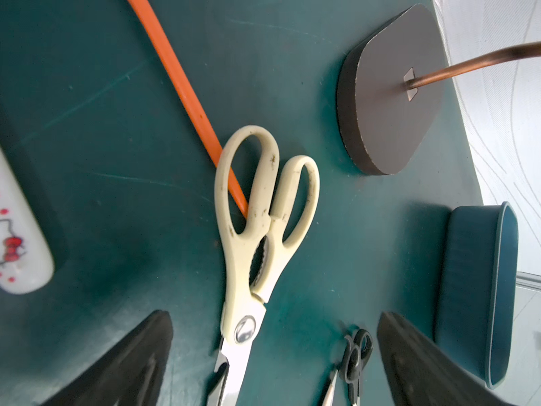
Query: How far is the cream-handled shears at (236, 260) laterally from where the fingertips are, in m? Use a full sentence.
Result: The lateral offset of the cream-handled shears at (236, 260) from the gripper fingertips is 0.022 metres to the left.
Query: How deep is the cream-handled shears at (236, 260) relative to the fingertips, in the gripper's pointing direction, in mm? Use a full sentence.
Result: Moving straight along its axis, the tool tip reaches the level of the cream-handled shears at (236, 260) after 35 millimetres.
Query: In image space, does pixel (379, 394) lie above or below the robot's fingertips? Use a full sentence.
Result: Pixel (379, 394) appears below the robot's fingertips in the shot.
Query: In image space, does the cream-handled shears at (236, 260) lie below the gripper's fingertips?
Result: No.
